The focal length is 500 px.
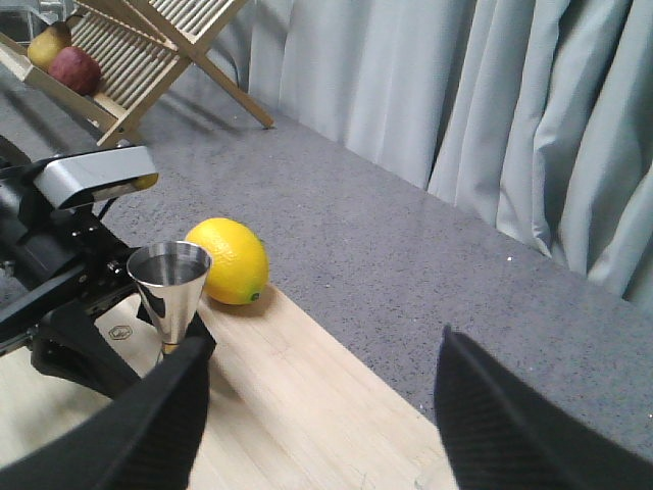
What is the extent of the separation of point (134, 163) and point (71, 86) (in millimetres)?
574

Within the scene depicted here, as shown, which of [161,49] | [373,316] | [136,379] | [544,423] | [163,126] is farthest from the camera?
[163,126]

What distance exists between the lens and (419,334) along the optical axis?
1.516 ft

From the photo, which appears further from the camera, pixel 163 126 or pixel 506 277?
pixel 163 126

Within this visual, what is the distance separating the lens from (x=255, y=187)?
68.7 centimetres

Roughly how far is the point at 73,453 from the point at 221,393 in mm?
302

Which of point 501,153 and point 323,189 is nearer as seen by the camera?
point 501,153

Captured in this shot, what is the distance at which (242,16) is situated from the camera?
0.981m

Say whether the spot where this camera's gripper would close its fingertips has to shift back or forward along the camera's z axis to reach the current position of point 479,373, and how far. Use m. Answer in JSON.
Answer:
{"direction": "back", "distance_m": 0.025}

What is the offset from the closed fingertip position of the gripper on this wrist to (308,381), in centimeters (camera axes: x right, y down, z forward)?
(-1.7, 7.8, 25.7)

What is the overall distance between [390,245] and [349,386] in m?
0.248

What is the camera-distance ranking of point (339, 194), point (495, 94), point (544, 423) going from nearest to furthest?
point (544, 423) < point (495, 94) < point (339, 194)

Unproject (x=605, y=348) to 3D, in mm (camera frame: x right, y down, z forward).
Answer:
(260, 108, 476)

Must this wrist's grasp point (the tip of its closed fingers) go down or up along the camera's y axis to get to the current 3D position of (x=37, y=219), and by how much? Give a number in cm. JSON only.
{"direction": "up", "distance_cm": 4.1}

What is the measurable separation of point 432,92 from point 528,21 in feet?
0.512

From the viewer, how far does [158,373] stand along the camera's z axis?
9.3cm

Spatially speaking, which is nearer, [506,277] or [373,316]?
[373,316]

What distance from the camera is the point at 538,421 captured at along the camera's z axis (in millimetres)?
78

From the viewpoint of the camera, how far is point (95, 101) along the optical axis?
2.576 feet

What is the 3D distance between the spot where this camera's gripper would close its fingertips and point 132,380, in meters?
0.210

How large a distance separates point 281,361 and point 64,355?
0.493 feet

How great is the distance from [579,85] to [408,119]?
256 millimetres

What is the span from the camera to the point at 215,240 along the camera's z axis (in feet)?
1.345

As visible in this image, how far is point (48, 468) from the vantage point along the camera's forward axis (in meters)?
0.065

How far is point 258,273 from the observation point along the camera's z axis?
1.356ft

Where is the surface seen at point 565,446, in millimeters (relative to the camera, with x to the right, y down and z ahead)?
(33, 30, 71)

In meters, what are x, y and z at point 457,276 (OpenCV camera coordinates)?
(0.141, 0.046, 0.554)
